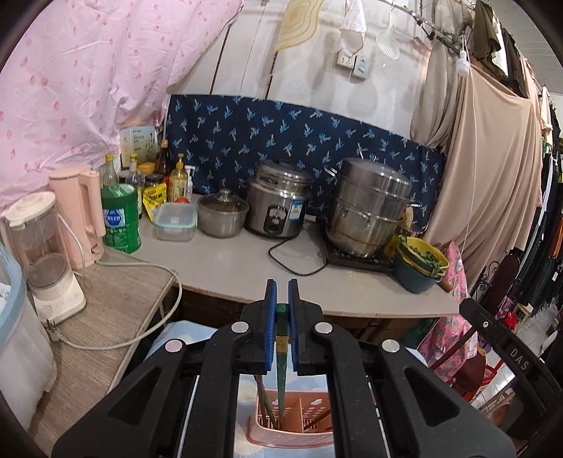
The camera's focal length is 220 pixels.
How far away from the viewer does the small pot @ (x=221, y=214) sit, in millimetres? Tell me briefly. The z-distance from the camera to the small pot @ (x=221, y=214) is 696 millimetres.
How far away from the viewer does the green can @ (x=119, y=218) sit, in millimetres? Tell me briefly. The z-distance from the camera to the green can @ (x=119, y=218) is 459 millimetres.
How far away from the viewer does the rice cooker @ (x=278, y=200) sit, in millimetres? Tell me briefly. The z-distance from the camera to the rice cooker @ (x=278, y=200) is 738 millimetres.
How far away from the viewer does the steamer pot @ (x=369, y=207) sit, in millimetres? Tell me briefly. The z-distance from the camera to the steamer pot @ (x=369, y=207) is 654 millimetres.
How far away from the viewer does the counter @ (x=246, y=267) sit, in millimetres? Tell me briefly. The z-distance from the camera to the counter @ (x=246, y=267) is 628 millimetres.
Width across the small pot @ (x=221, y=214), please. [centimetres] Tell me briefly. From the image, the width of the small pot @ (x=221, y=214) is estimated at 17.2 centimetres.
